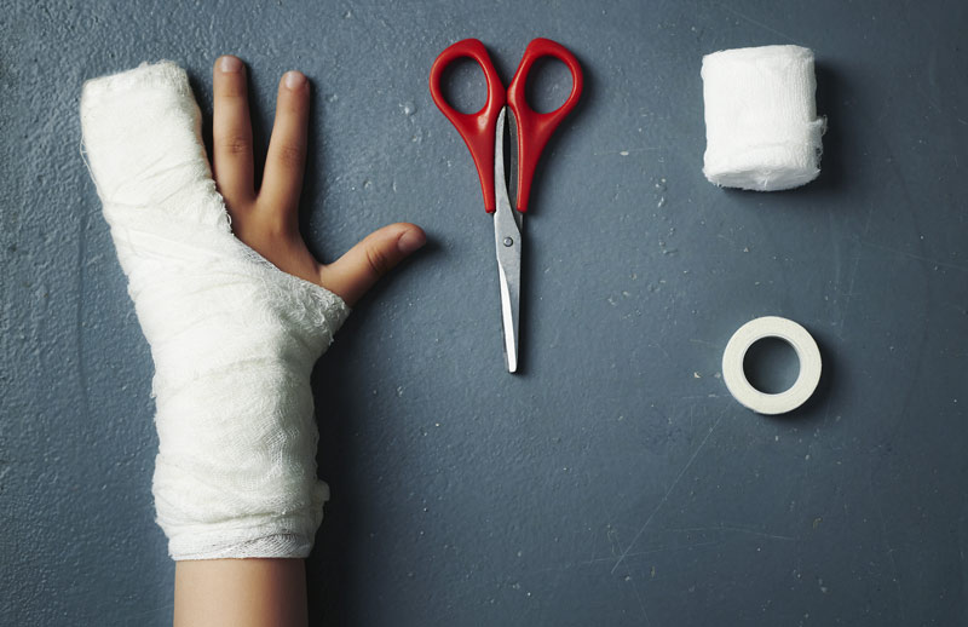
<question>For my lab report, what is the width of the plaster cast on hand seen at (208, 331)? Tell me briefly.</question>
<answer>Something like 0.078 m.</answer>
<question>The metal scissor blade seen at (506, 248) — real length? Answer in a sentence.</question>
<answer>I'd say 0.109 m.</answer>
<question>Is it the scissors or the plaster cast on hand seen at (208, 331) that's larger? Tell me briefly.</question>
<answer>In real life, the plaster cast on hand.</answer>
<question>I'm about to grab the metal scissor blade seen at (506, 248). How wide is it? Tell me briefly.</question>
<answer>The metal scissor blade seen at (506, 248): about 0.009 m.</answer>
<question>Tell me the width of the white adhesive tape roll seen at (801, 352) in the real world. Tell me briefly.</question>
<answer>0.041 m, roughly.</answer>
